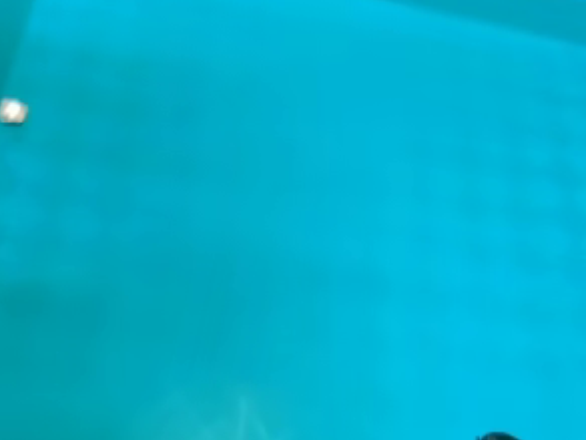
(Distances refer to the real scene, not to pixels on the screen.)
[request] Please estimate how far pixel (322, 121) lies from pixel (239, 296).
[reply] Around 7.1 centimetres
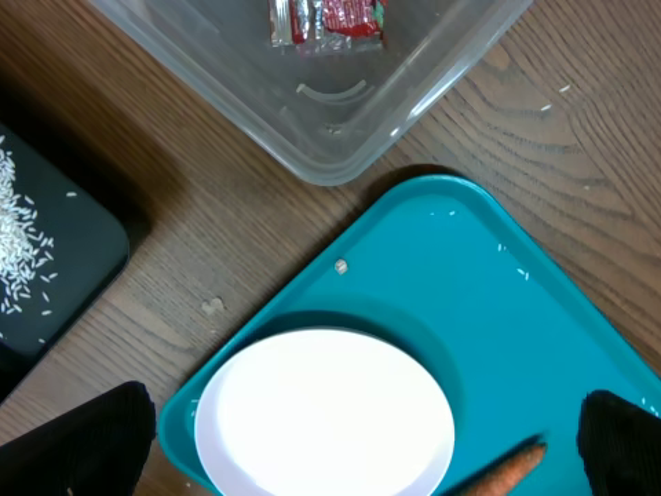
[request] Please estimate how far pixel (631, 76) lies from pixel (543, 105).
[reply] Around 5.5 centimetres
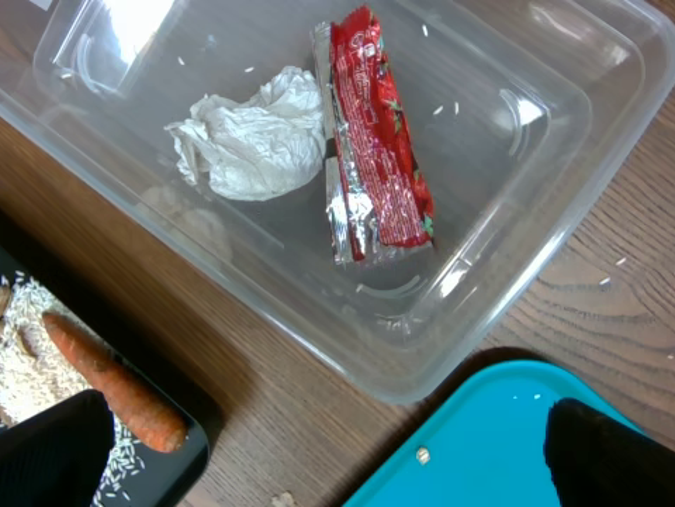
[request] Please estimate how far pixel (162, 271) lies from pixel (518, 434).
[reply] Around 25.6 centimetres
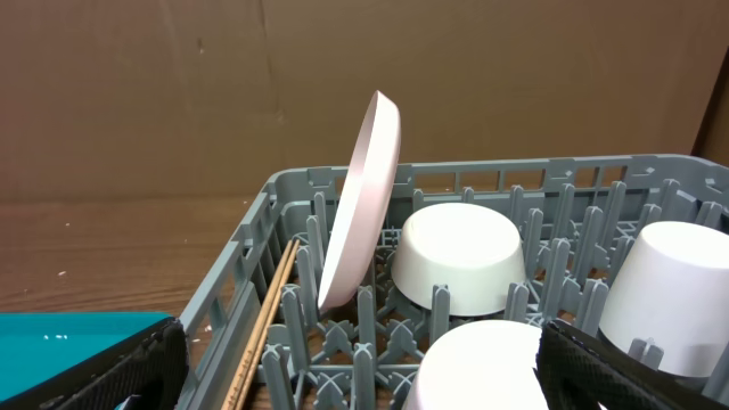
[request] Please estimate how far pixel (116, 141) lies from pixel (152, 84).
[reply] Around 12.3 centimetres
